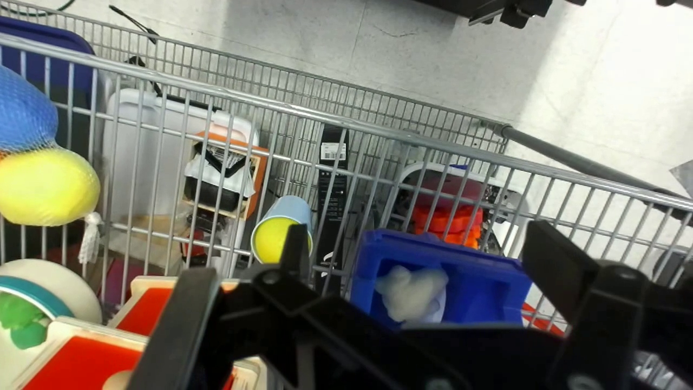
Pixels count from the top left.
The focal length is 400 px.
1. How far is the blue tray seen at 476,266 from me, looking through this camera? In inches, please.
12.6 inches
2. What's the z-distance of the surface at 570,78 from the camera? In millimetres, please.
1053 millimetres
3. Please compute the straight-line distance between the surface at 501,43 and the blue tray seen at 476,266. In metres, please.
0.885 metres
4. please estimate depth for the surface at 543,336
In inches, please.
3.7 inches
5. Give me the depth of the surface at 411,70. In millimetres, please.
1036 millimetres
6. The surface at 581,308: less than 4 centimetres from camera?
no
